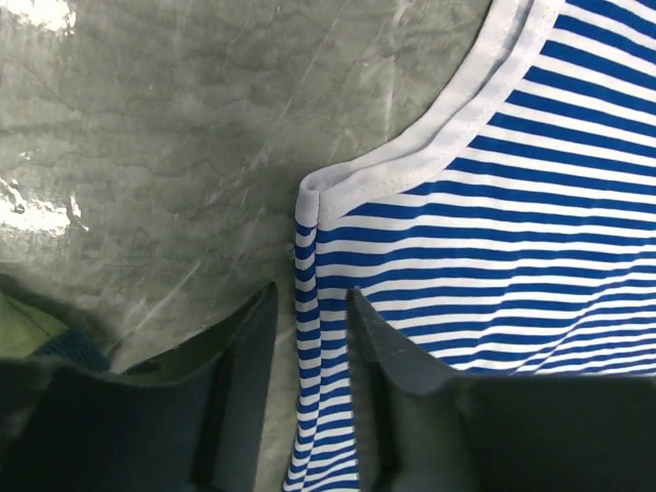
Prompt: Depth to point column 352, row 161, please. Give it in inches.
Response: In camera coordinates, point column 352, row 161 has a depth of 5.6 inches.

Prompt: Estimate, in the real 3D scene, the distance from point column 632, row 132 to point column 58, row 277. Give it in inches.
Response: The distance of point column 632, row 132 from point column 58, row 277 is about 9.5 inches.

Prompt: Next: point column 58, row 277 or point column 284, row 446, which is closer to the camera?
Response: Of point column 58, row 277 and point column 284, row 446, the lower depth value goes to point column 58, row 277.

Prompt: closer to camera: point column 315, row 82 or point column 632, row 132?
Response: Looking at point column 315, row 82 and point column 632, row 132, what sits nearer the lens is point column 315, row 82.

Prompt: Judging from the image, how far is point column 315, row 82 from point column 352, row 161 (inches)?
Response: The distance separating point column 315, row 82 and point column 352, row 161 is roughly 1.2 inches.

